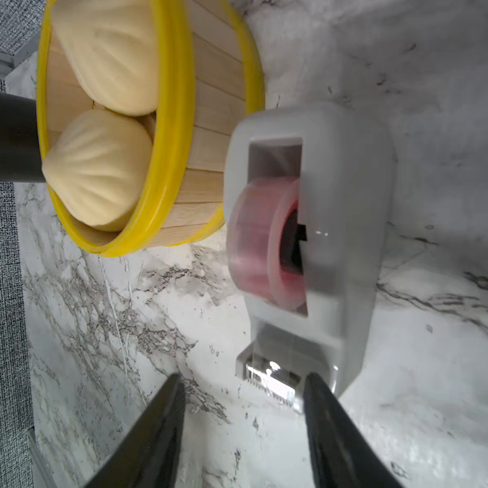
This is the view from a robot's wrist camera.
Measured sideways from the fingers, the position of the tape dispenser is 3.5 centimeters to the right.
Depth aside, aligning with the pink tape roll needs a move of 0.5 centimeters to the right and 4.6 centimeters up.
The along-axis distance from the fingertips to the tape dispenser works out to 2.4 centimeters.
